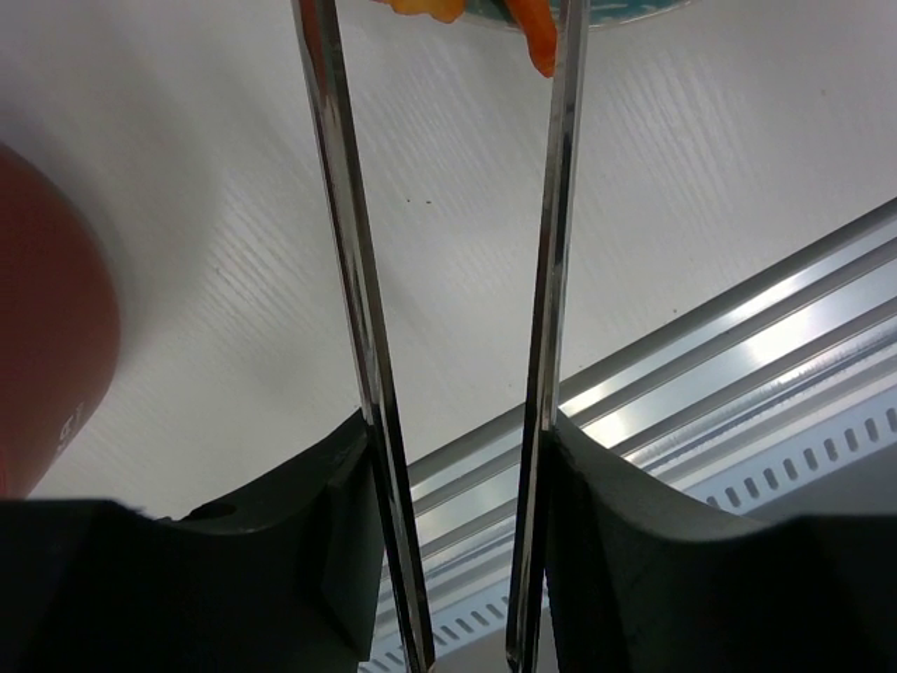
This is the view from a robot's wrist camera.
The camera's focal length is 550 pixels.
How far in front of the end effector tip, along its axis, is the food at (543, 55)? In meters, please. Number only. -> 0.085
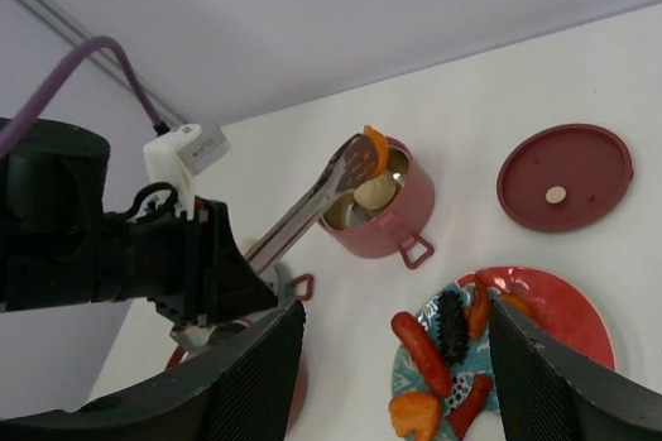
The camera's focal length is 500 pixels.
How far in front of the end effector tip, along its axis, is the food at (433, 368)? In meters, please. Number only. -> 0.128
